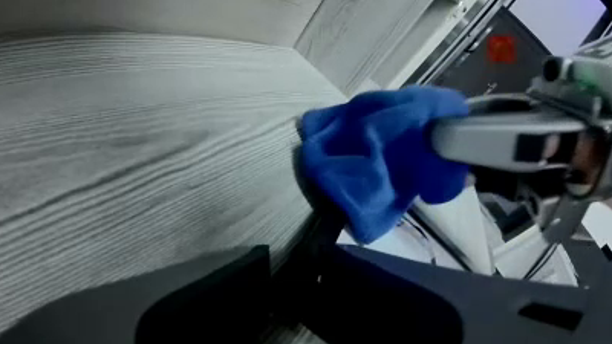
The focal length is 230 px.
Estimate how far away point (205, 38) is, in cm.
24.1
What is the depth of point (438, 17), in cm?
44.5
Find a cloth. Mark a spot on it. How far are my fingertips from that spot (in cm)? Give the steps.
Where the fingertips would meet: at (313, 246), depth ≈ 11.0 cm
Cloth: at (366, 153), depth ≈ 15.7 cm
Forward = object depth - fingertip depth = 15.7 - 11.0 = 4.7 cm
Right of the fingertips ≈ 4.0 cm
Down from the fingertips ≈ -4.4 cm
Straight-line distance = sqrt(forward^2 + right^2 + down^2) = sqrt(4.7^2 + 4.0^2 + (-4.4)^2) = 7.6 cm
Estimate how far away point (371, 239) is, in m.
0.143
